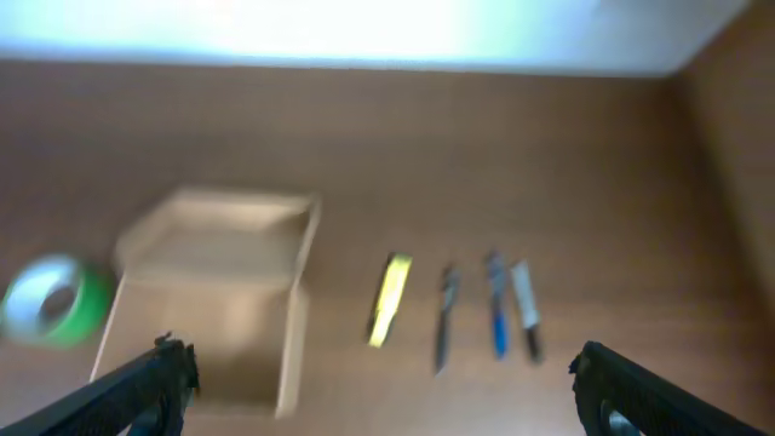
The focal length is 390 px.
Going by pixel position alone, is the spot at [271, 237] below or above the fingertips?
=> above
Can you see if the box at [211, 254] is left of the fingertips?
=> yes
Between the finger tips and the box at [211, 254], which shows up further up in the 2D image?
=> the box at [211, 254]
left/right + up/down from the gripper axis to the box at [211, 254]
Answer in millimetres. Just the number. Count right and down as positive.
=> (-214, 171)
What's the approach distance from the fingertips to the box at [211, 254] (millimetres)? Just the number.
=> 344
